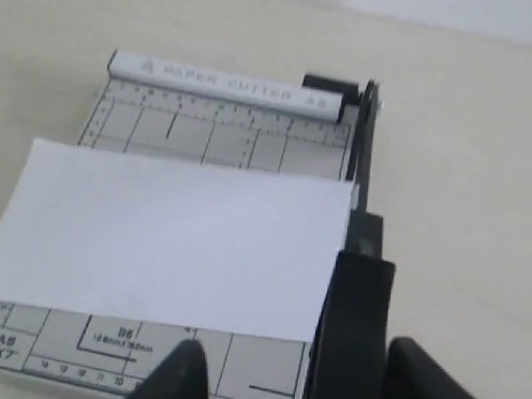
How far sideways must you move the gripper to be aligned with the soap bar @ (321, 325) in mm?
No soap bar in this image
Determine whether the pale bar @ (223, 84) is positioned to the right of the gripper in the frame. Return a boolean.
False
